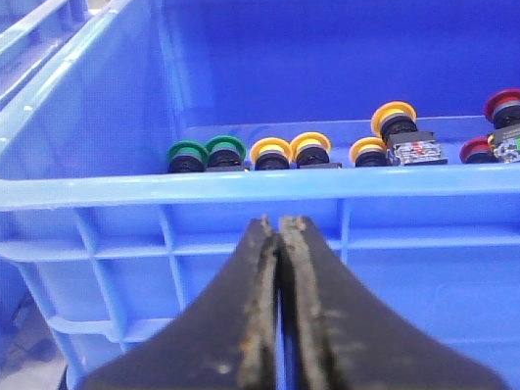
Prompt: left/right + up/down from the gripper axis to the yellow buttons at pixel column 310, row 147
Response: 3.4 cm to the right, 7.8 cm down

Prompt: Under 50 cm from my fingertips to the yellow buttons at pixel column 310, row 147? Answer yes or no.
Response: yes

